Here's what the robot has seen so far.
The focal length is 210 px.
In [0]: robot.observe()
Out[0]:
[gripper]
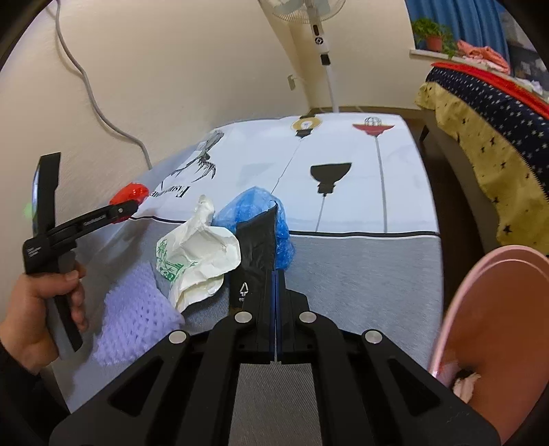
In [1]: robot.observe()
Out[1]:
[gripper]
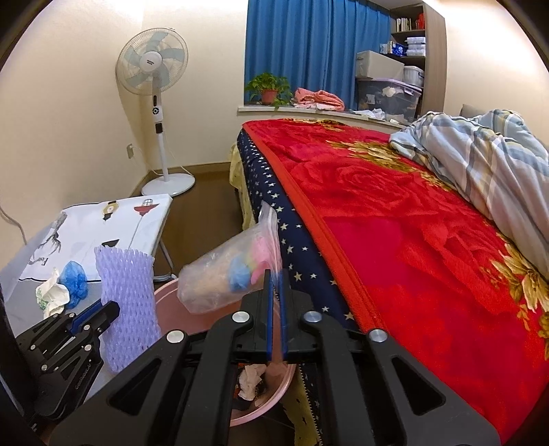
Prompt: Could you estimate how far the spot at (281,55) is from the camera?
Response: In this image, the depth of the spot at (281,55) is roughly 1.622 metres.

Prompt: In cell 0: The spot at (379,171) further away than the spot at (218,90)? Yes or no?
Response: No

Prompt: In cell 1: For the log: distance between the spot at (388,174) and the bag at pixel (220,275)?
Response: The distance from the spot at (388,174) to the bag at pixel (220,275) is 0.414 metres.

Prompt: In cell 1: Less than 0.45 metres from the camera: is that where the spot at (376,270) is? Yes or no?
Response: Yes

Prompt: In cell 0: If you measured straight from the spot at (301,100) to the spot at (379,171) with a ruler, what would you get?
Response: The straight-line distance between the spot at (301,100) and the spot at (379,171) is 1.177 metres.

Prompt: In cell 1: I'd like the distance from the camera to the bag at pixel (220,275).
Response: From where the picture was taken, the bag at pixel (220,275) is about 0.136 metres away.

